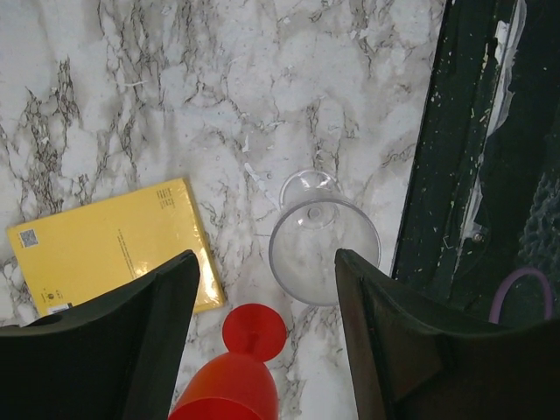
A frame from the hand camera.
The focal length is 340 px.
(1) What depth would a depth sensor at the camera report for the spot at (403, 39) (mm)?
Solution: 336 millimetres.
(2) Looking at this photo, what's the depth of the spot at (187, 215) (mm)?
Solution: 364 millimetres.
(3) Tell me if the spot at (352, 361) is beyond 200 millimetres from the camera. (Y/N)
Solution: N.
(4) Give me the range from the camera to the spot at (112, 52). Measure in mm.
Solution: 354 millimetres.
